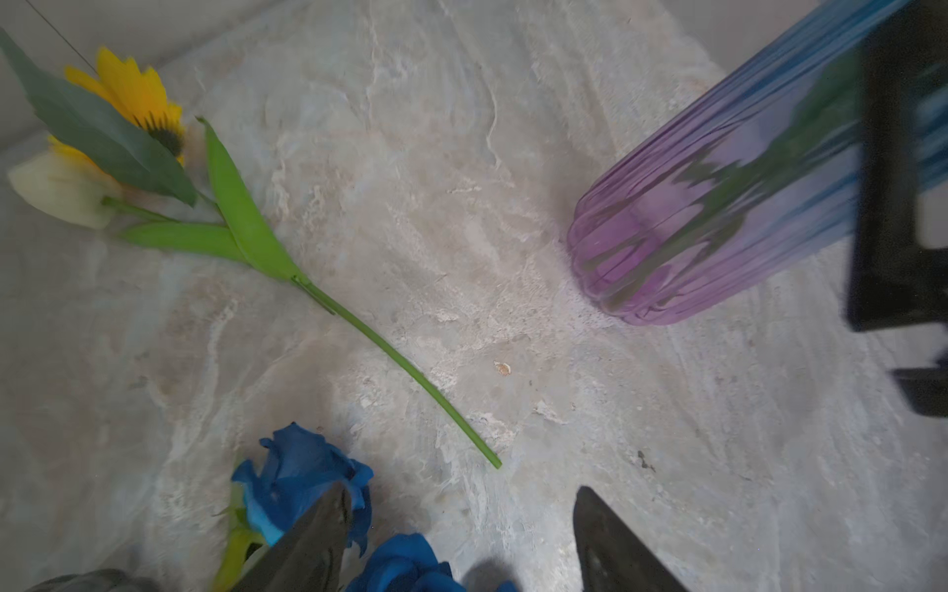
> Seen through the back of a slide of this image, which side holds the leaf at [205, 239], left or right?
right
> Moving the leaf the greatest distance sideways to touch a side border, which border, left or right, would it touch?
right
